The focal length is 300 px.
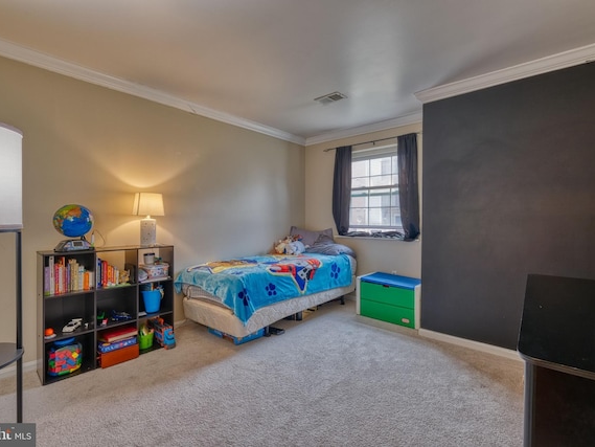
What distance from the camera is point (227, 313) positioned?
275cm

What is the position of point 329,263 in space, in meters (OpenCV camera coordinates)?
(0.41, 0.51, 3.78)

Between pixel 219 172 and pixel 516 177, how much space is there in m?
3.10

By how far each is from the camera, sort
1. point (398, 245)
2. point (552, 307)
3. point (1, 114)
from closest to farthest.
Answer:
point (552, 307) < point (1, 114) < point (398, 245)

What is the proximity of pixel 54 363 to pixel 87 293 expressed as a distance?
0.52 meters

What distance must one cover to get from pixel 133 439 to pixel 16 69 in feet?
9.01

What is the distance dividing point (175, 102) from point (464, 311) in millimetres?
3645

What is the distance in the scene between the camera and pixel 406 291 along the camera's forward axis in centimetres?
321

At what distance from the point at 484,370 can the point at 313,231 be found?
2.81 meters

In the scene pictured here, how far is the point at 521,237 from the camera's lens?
252 centimetres

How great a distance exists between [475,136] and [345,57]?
55.0 inches

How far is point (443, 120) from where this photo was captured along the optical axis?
115 inches

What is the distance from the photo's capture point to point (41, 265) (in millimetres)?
2182

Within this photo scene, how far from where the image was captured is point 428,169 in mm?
3023

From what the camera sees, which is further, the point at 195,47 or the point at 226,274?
the point at 226,274

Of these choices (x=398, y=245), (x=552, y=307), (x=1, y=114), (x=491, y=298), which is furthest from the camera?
(x=398, y=245)

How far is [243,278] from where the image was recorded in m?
2.72

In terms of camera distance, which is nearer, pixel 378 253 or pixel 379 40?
pixel 379 40

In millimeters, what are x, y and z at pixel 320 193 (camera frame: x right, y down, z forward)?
(377, -494, 4827)

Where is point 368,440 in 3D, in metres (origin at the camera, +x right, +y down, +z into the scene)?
(0.39, 1.17, 1.60)

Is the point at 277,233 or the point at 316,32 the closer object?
the point at 316,32

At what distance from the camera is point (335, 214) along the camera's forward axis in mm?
4546

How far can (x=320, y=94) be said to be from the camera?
3.12 metres
